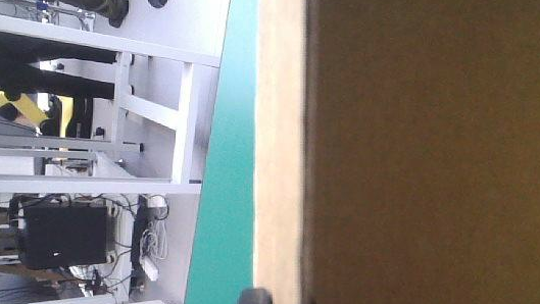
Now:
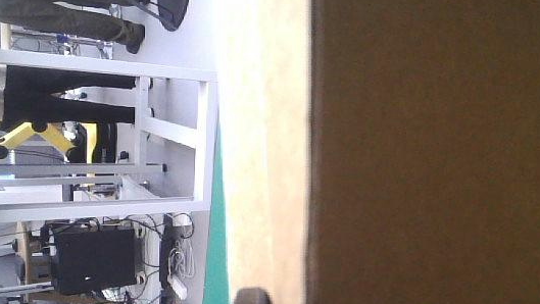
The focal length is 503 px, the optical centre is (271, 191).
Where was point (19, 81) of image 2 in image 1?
out of view
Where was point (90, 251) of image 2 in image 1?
[60, 227]
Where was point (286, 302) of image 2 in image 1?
moved
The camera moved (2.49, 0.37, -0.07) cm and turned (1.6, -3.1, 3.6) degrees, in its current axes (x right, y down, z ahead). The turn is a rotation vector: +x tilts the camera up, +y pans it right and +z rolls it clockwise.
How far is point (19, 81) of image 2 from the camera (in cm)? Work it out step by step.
In image 1: out of view, so can't triangulate
Depth ≈ 237.8 cm
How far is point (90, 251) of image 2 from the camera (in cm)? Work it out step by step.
In image 1: (60, 227)
Lens distortion: small
With the camera's turn undone = (60, 227) rotated by (-1.6, 3.1, -3.6) degrees = (94, 252)
Parallax in x = 94 − 90 = 4 px, too small to triangulate
Depth ≈ 247.9 cm
